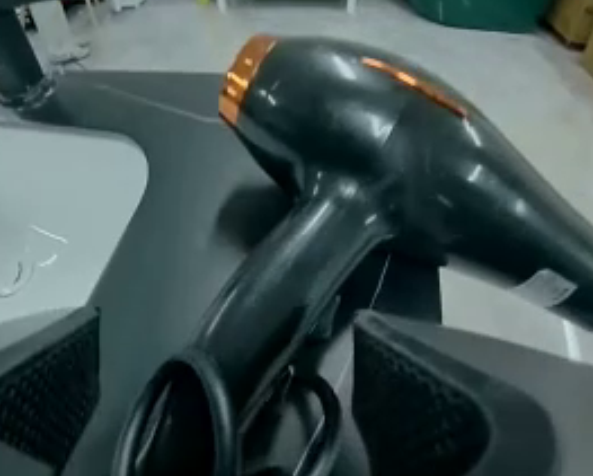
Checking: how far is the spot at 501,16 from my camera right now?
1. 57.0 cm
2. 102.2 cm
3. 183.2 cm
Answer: 3
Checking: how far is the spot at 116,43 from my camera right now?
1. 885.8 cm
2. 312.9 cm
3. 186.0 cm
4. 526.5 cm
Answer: 3
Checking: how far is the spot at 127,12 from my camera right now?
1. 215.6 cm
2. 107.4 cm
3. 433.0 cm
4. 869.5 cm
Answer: 1
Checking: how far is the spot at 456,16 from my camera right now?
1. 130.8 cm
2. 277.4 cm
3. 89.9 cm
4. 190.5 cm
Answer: 4
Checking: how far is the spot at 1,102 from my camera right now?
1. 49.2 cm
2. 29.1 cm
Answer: 2
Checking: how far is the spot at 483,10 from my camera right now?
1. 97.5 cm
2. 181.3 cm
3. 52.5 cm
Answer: 2
